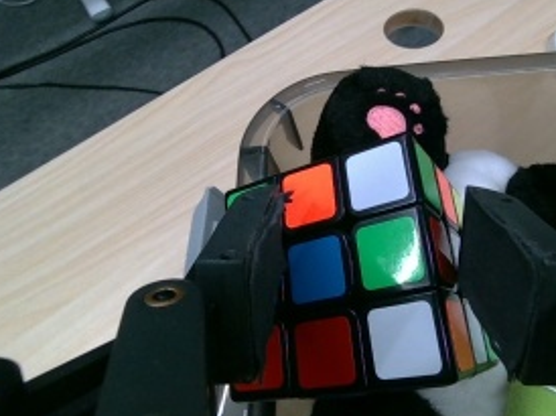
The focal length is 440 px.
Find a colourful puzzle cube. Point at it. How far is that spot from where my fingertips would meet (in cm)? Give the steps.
Where the fingertips would meet: pixel (374, 230), depth ≈ 11.4 cm
Colourful puzzle cube: pixel (370, 333), depth ≈ 10.0 cm
Ahead = object depth − fingertip depth = 10.0 − 11.4 = -1.4 cm
Right of the fingertips ≈ -0.2 cm
Down from the fingertips ≈ 2.3 cm
Straight-line distance = √(ahead² + right² + down²) = √((-1.4)² + (-0.2)² + 2.3²) = 2.7 cm
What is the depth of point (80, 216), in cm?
30.6
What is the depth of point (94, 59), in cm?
133.7
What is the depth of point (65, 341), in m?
0.26
